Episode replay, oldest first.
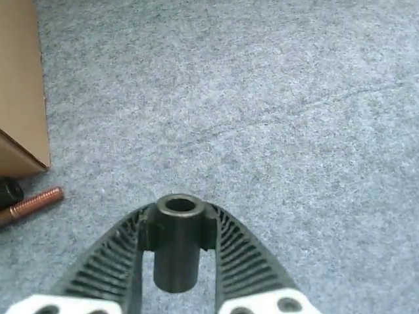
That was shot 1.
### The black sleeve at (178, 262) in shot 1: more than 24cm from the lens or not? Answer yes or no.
No

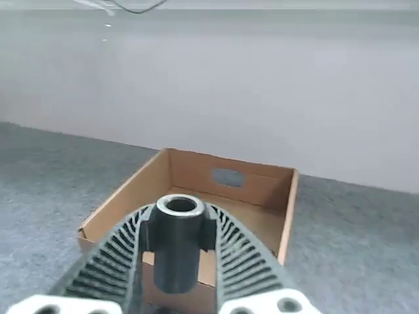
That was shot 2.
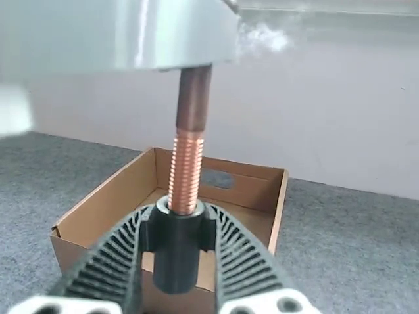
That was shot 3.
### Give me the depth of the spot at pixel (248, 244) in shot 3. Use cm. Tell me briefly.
Roughly 9.9cm from the viewpoint.

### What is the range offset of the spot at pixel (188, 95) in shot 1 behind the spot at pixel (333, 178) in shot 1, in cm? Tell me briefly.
3.4cm, approximately.

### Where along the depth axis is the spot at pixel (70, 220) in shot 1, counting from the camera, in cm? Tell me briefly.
Maybe 17.9cm.

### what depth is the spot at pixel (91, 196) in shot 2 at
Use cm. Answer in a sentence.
It's roughly 43.2cm from the lens.

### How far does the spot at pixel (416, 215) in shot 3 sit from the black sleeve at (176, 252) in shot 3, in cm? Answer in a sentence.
My estimate is 37.8cm.

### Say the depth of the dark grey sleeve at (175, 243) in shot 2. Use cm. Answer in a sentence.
I'd say 11.3cm.

